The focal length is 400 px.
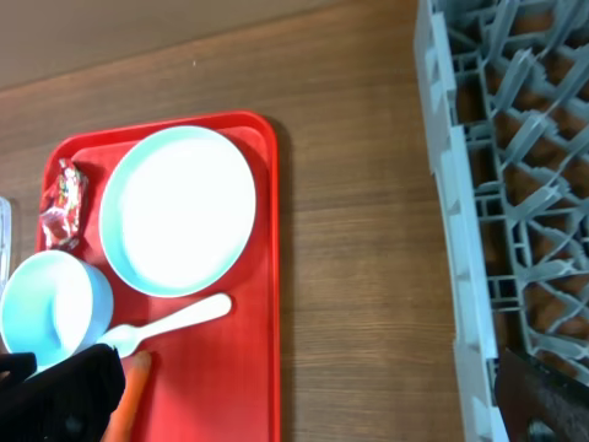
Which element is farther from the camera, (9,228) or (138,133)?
(9,228)

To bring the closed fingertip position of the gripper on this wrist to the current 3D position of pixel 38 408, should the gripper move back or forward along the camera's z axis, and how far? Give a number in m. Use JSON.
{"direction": "back", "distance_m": 0.026}

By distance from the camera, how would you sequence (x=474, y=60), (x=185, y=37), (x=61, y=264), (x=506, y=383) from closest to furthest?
(x=506, y=383)
(x=474, y=60)
(x=61, y=264)
(x=185, y=37)

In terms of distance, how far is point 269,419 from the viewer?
37.6cm

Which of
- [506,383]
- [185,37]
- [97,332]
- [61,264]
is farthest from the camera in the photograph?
[185,37]

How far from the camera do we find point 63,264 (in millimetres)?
447

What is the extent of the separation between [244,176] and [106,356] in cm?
34.3

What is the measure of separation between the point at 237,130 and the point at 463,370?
324mm

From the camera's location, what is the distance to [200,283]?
16.08 inches

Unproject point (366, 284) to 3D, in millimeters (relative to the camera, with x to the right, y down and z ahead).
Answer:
(69, 60, 377)

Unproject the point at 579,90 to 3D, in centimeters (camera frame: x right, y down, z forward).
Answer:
(24.4, -11.2, 32.9)

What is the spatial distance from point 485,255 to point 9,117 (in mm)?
617

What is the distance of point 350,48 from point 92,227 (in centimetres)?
35.8

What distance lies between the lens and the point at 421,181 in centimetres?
38.2

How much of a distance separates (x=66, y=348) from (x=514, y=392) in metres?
0.483

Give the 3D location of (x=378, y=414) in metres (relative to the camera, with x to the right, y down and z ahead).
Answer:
(0.075, 0.173, 0.352)

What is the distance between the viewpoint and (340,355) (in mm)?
371

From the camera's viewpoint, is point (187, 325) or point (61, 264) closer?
point (187, 325)

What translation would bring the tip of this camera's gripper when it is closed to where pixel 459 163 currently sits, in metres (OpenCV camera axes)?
(0.114, -0.075, 0.182)

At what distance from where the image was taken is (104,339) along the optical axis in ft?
1.393

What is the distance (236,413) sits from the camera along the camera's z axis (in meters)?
0.385

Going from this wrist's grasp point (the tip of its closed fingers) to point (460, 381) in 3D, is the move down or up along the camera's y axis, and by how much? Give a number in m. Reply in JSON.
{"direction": "down", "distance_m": 0.100}

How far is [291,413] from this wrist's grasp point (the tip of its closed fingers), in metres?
0.314

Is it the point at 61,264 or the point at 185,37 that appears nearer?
the point at 61,264

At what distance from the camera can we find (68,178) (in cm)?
47.6

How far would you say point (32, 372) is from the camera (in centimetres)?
26.9

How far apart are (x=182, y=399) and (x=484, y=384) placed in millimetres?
288
